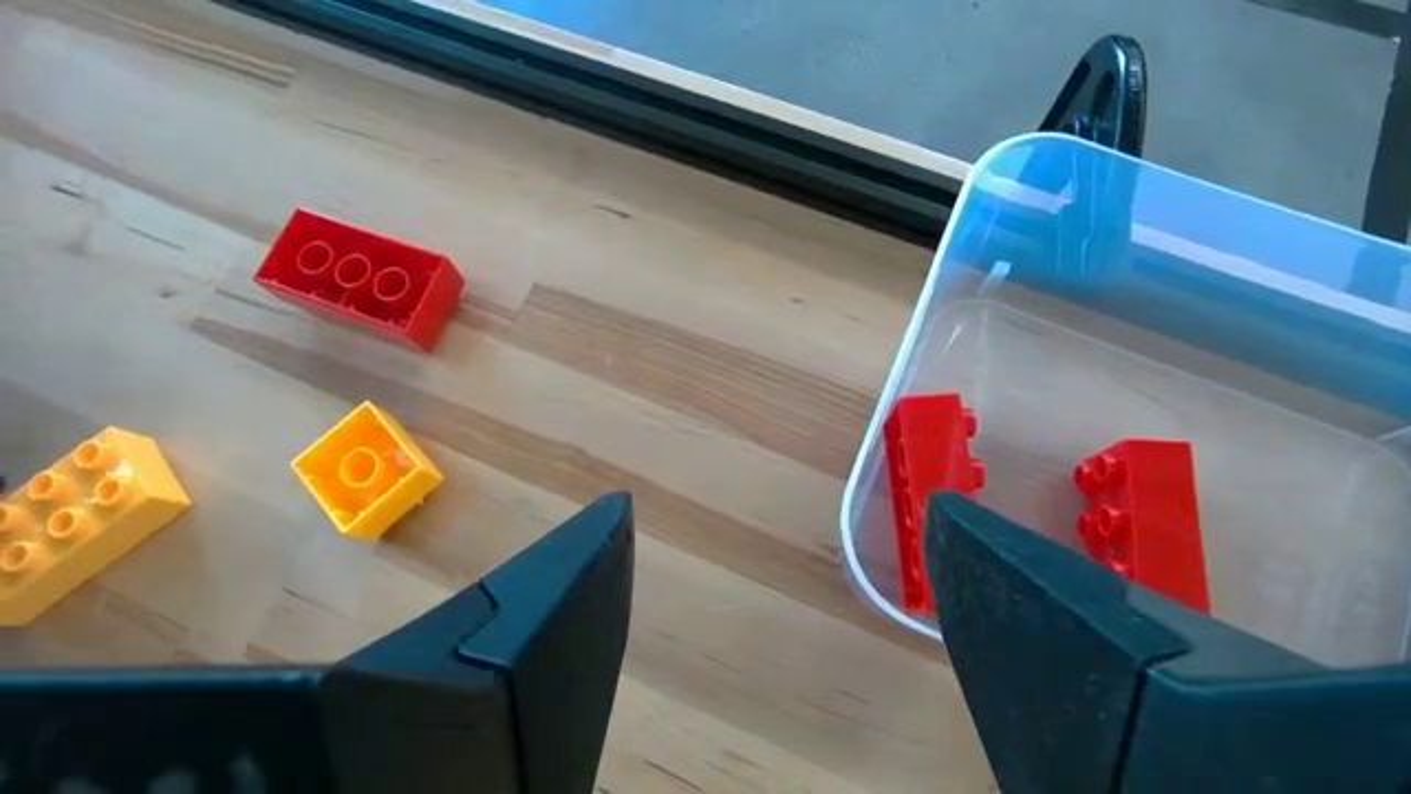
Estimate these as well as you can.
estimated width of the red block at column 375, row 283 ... 3.3cm
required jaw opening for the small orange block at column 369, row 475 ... 3.4cm
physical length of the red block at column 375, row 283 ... 6.8cm
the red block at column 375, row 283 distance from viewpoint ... 25.4cm
